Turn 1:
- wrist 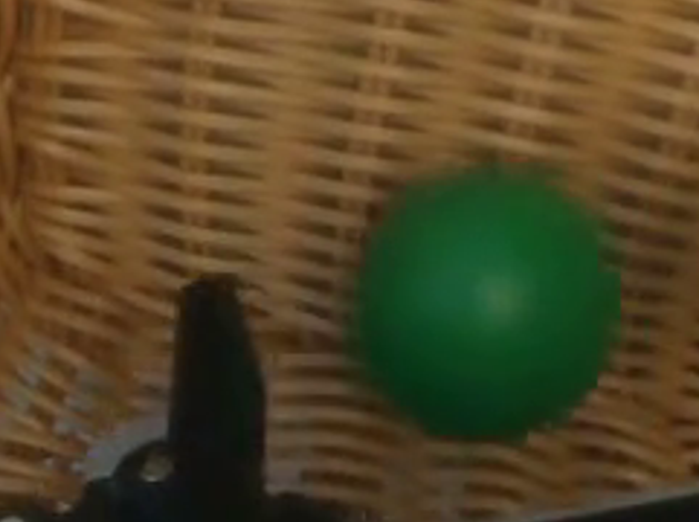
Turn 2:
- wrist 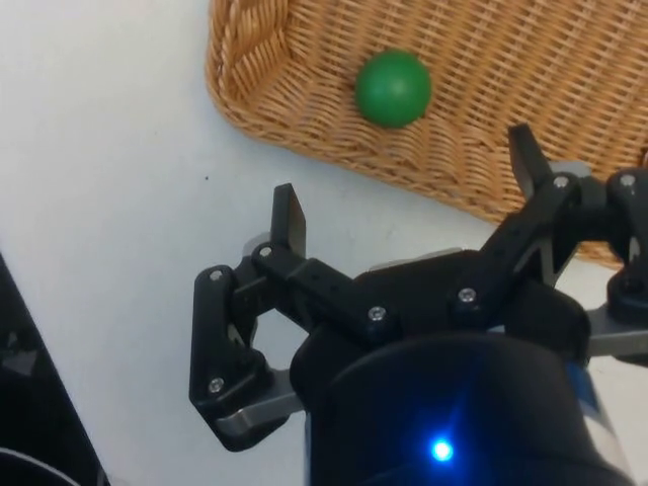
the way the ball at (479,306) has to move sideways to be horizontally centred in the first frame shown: left.
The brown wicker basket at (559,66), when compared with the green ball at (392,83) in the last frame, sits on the right.
